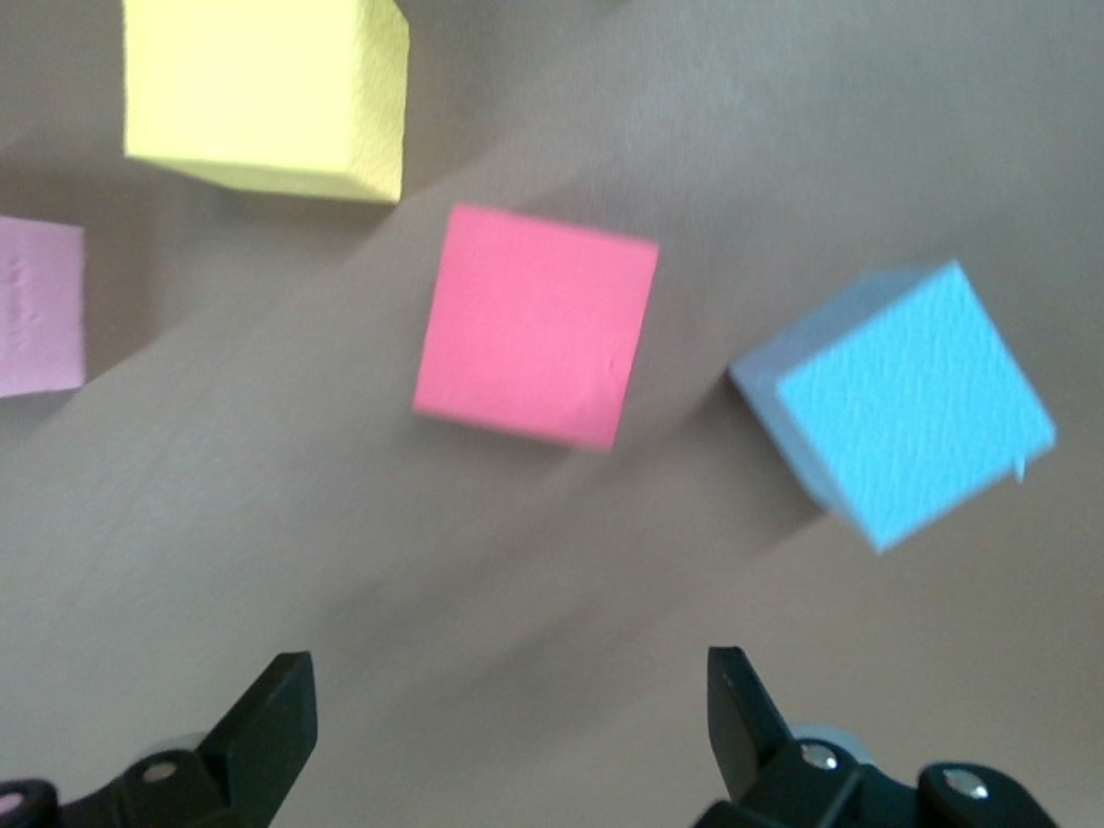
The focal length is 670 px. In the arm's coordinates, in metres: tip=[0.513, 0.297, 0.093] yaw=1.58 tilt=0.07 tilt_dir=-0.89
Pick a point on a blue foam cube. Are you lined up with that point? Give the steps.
Blue foam cube: at (897, 401)
Where the gripper would land: (538, 531)
Gap right in the picture ≈ 0.107 m
Gap up in the picture ≈ 0.058 m
Picture right, in the arm's axes = (cos(yaw), sin(yaw)) = (cos(1.58), sin(1.58)) = (-0.009, 1.000)
Picture up, in the arm's axes = (-sin(yaw), cos(yaw)) = (-1.000, -0.009)
Move = gap right * picture right + gap up * picture up = 0.107 * (-0.009, 1.000) + 0.058 * (-1.000, -0.009) = (-0.059, 0.106) m
Target = tip + move = (0.513, 0.297) + (-0.059, 0.106) = (0.454, 0.403) m
Distance to move = sqrt((-0.059)^2 + 0.106^2) = 0.121 m
Lined up (within 0.02 m)? 0.121 >= 0.02, so no
